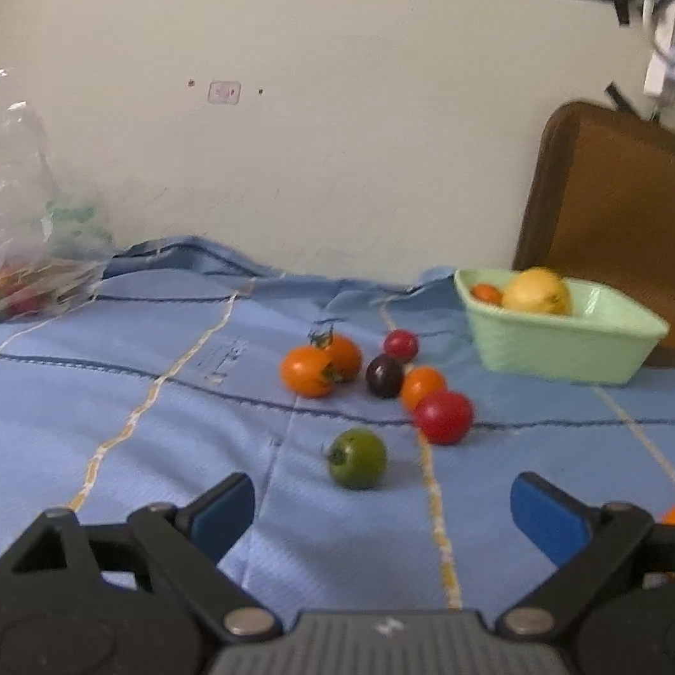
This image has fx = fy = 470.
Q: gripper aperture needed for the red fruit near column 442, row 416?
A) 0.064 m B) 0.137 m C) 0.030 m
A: C) 0.030 m
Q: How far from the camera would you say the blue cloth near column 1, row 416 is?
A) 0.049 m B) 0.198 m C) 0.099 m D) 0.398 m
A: B) 0.198 m
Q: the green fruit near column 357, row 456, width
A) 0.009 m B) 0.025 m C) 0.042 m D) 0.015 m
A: B) 0.025 m
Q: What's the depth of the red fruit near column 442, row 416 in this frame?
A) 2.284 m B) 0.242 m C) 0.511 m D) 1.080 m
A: B) 0.242 m
